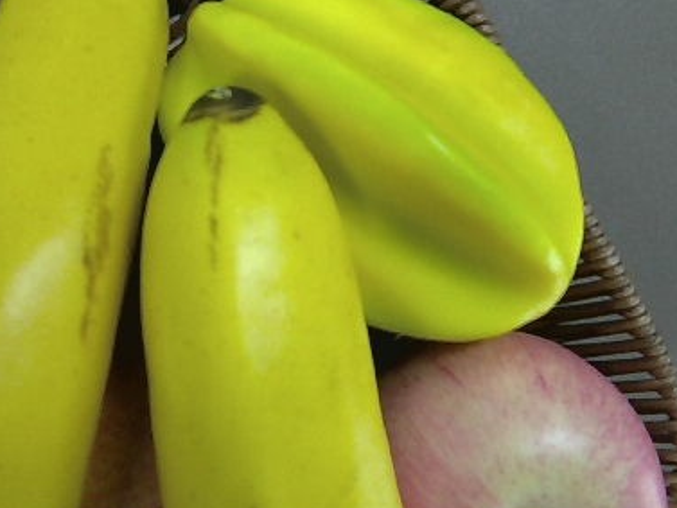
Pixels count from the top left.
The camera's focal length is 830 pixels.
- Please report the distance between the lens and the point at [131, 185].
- 6.3 in.
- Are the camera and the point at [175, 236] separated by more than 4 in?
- Yes.
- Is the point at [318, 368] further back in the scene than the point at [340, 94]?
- No.
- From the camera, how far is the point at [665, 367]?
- 8.7 in.
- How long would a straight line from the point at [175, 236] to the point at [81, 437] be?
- 1.6 in.
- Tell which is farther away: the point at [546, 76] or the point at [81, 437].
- The point at [546, 76].
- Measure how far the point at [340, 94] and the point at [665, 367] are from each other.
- 4.8 in.
